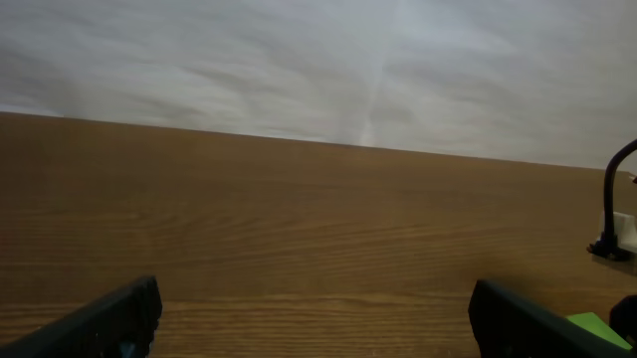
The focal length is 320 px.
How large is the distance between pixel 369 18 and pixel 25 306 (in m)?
0.591

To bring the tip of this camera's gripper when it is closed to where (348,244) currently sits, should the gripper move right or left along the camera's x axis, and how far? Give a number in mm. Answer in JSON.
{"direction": "right", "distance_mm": 46}

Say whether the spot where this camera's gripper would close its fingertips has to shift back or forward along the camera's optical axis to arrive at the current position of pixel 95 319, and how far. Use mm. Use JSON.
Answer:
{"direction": "back", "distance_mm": 22}

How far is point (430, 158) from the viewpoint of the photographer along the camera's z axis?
2.294ft

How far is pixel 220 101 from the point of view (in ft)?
1.927

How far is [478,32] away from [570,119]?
1.153 feet

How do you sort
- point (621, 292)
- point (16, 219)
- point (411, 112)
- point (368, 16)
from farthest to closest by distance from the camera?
point (411, 112), point (368, 16), point (621, 292), point (16, 219)

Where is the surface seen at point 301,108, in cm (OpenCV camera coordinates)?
(-2.0, -13.6, 62.0)

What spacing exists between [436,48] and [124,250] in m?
0.601

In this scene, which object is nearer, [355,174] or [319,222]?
[319,222]

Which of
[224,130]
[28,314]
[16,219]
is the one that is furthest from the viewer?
[224,130]

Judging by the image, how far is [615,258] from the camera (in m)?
0.293

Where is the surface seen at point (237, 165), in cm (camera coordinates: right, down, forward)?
(-11.9, -2.3, 51.9)

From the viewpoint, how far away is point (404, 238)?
428 mm

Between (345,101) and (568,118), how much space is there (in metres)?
0.543

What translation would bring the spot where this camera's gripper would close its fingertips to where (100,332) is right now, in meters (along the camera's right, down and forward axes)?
(-0.050, 0.001, -0.021)

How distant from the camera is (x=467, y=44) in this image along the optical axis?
2.010 ft

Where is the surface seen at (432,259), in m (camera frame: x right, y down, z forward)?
(0.151, 0.099, 0.400)

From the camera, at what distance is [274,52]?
0.560 metres

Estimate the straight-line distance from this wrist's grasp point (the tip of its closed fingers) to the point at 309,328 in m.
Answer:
0.213

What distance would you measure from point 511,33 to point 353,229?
51.5 centimetres

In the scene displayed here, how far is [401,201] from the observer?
513 millimetres

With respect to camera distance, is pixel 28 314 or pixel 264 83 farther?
pixel 264 83

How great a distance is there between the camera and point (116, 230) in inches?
13.70

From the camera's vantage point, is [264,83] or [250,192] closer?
[250,192]

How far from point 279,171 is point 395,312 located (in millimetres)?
289

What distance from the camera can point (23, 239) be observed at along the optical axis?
315 millimetres
